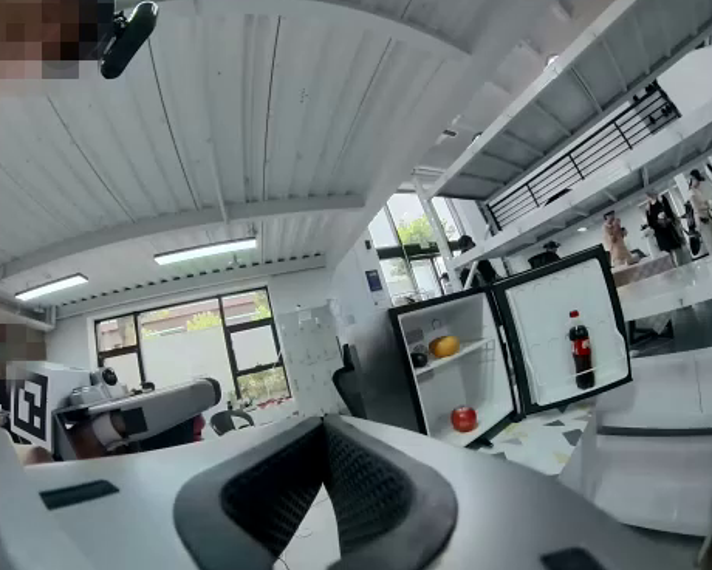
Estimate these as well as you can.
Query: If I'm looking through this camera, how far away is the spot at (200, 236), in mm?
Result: 2587 millimeters.
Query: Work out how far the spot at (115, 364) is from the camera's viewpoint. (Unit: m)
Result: 2.799 meters.
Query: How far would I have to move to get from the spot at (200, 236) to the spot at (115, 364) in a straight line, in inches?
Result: 123.9 inches.
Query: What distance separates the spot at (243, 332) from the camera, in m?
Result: 3.846 meters.
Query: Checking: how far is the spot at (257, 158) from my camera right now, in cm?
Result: 182.2 centimeters.
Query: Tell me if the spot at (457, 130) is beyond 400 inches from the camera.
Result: No.
